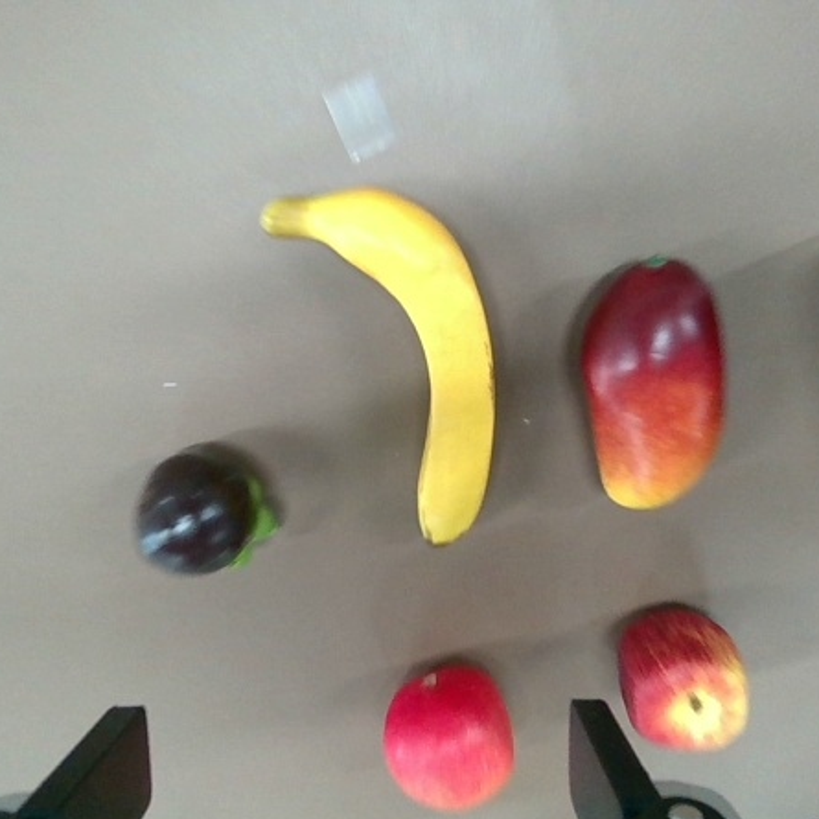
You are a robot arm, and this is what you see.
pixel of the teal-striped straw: not in view
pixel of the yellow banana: (449, 352)
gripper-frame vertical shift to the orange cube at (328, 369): no orange cube in view
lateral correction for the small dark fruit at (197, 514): 0.09 metres to the left
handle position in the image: no handle in view
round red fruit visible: yes
